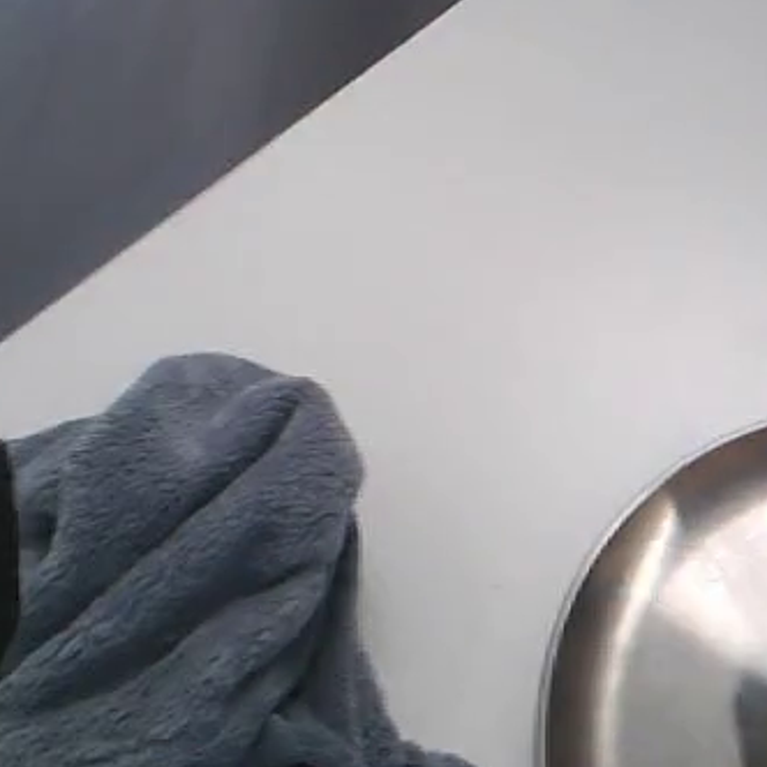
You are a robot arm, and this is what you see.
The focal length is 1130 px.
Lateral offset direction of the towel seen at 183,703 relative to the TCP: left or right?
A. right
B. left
B
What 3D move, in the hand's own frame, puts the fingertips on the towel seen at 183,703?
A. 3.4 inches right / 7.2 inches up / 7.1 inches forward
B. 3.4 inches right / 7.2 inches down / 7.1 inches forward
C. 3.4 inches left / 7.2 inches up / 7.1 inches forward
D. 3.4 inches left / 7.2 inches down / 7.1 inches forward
D
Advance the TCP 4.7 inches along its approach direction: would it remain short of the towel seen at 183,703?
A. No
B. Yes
B
